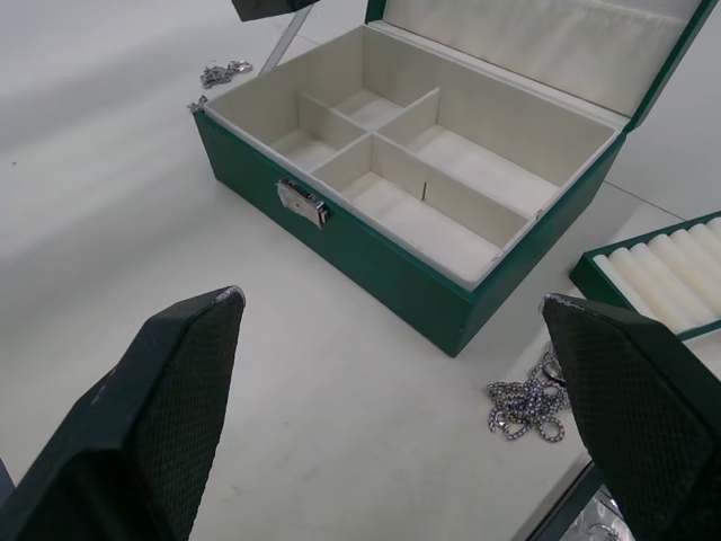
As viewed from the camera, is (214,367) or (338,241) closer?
(214,367)

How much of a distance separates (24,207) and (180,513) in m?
0.342

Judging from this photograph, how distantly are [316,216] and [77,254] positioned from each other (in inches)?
6.75

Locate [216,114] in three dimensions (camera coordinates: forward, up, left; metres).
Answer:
(0.282, 0.100, 0.092)

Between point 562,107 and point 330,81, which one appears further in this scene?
point 330,81

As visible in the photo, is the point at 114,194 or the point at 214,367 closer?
the point at 214,367

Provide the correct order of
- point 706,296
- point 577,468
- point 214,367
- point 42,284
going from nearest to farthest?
1. point 214,367
2. point 577,468
3. point 706,296
4. point 42,284

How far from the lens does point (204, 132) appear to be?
298 millimetres

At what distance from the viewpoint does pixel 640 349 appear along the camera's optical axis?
0.229 feet

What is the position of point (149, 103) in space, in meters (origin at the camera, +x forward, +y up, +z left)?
(0.397, 0.152, 0.192)

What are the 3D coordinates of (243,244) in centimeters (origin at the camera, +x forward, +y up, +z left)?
(29.4, 1.7, 7.7)

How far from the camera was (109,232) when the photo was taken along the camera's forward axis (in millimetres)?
302

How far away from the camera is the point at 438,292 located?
21.1 centimetres

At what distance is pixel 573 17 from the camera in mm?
275

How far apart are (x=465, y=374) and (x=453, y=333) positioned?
0.091 ft

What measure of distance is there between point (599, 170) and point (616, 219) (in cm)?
5.4

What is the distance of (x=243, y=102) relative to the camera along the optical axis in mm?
309

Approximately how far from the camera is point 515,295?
26.4 centimetres

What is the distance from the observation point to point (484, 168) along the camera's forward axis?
0.320 m

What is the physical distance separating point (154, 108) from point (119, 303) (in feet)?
0.694

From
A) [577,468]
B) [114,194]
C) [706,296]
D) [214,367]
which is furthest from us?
[114,194]

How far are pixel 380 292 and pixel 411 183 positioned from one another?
91mm

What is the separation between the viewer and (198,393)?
0.074 metres
